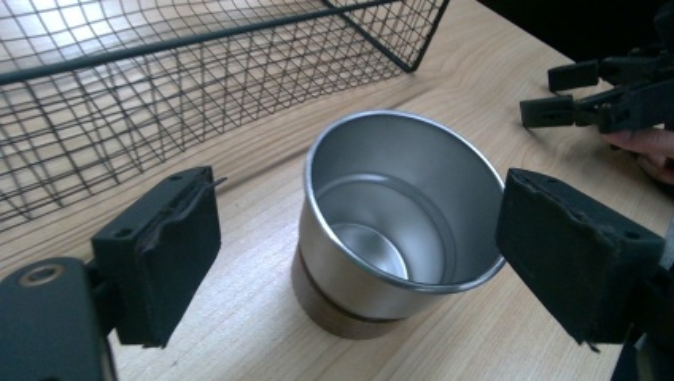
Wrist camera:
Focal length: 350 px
Input: How far is the spot at (460,172) from me, looking through this camera? [inches] Round it. Say it as you would aloud.
Output: Six inches.
Input: Estimate the real-world distance between the spot at (342,18) and the spot at (549,100). [inches] Round it. Say it as you would aloud.
Output: Eight inches.
Input: What distance separates the spot at (593,365) from the camera? [inches] Round it. Say it as you would aloud.
Output: Seven inches.
Input: The spot at (162,30) closer than the spot at (162,148)? True or false?
Output: False.
Input: What distance separates the spot at (342,18) from the camera? [inches] Round it. Say it as you would aloud.
Output: Fourteen inches.
Input: Let me know how far beyond the spot at (321,315) the spot at (549,100) sits along the viewing direction. [inches] Round it. Say it as you would aloud.
Output: Five inches.
